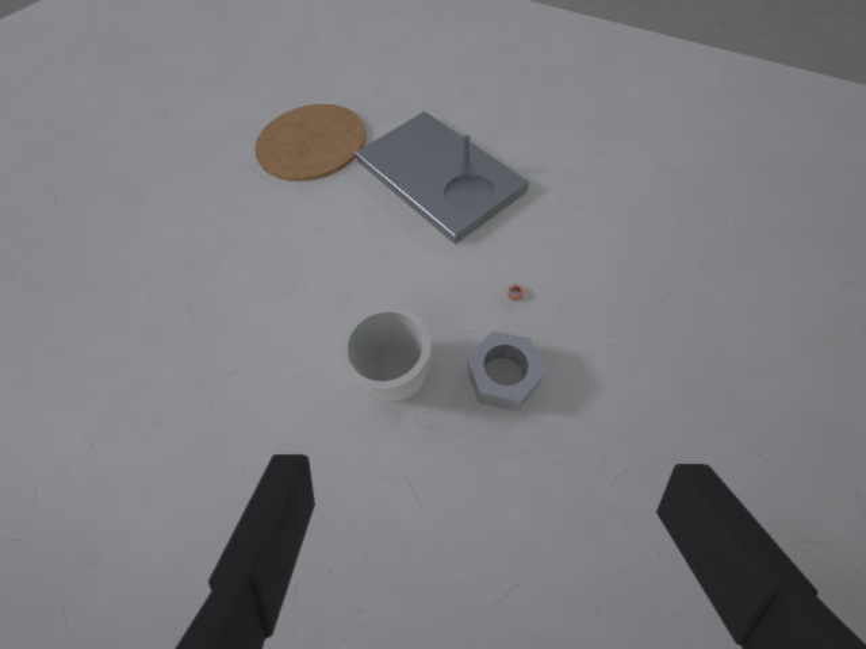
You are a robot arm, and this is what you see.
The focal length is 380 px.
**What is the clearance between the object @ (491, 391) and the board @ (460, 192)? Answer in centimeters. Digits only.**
8

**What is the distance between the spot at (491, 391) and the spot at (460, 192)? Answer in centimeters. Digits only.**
17

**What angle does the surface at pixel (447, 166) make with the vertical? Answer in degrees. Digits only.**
90

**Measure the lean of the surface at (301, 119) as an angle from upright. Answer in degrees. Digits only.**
90

